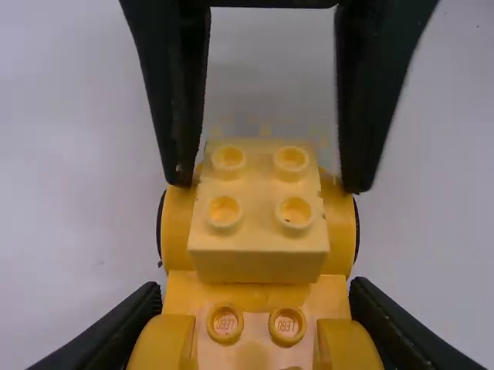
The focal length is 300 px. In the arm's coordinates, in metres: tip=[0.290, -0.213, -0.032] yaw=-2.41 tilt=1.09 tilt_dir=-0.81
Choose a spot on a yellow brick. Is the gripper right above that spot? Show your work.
Yellow brick: pixel (258, 232)
Where the gripper would land: (255, 297)
Error right in the image ≈ 0.004 m
Error up in the image ≈ 0.006 m
Image right, in the arm's axes = (cos(yaw), sin(yaw)) = (cos(-2.41), sin(-2.41)) = (-0.744, -0.668)
Image up, in the arm's axes = (-sin(yaw), cos(yaw)) = (0.668, -0.744)
Move = error right × image right + error up × image up = 0.004 × (-0.744, -0.668) + 0.006 × (0.668, -0.744) = (0.001, -0.007) m
New position = tip + move = (0.290, -0.213) + (0.001, -0.007) = (0.291, -0.220) m
Length of the move = √(0.001² + (-0.007)²) = 0.007 m
Lined up (within 0.02 m)? 0.007 < 0.02, so yes
